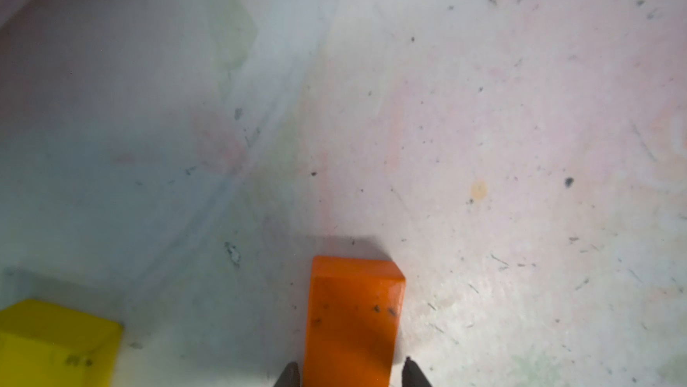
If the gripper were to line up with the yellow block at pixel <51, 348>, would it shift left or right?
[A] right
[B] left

B

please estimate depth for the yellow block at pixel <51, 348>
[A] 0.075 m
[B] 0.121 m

A

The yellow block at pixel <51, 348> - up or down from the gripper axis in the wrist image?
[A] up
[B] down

A

